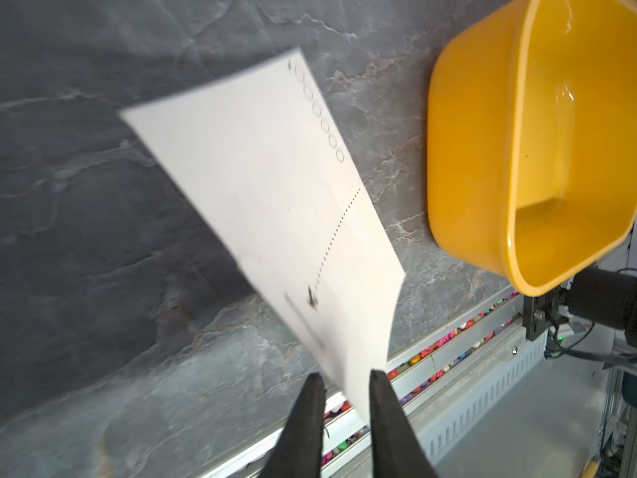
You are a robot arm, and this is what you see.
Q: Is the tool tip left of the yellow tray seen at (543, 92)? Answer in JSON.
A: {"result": true}
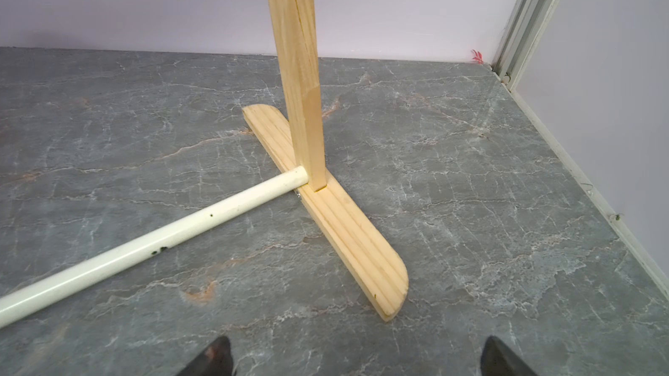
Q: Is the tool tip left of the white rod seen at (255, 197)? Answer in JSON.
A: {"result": false}
